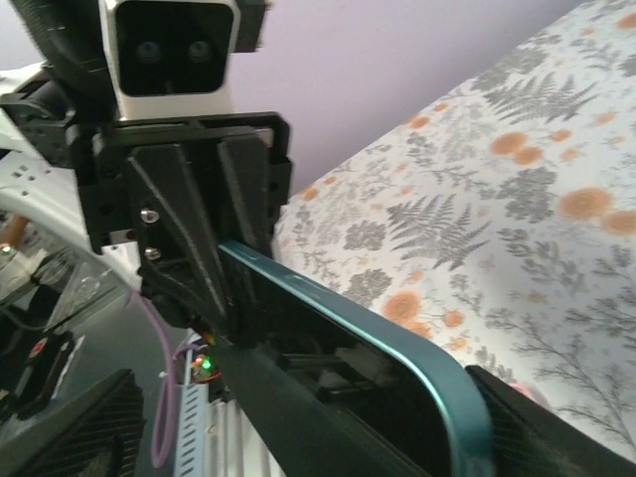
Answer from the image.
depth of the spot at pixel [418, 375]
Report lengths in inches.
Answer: Depth: 2.6 inches.
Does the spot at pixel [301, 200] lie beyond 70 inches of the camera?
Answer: No
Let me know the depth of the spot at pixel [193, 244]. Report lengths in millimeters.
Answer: Estimated at 150 millimeters.
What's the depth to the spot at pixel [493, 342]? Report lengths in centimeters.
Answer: 36.2 centimeters from the camera.
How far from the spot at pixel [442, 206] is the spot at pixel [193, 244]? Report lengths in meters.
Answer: Around 0.412 meters, point to point.
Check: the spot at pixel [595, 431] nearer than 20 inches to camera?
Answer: Yes
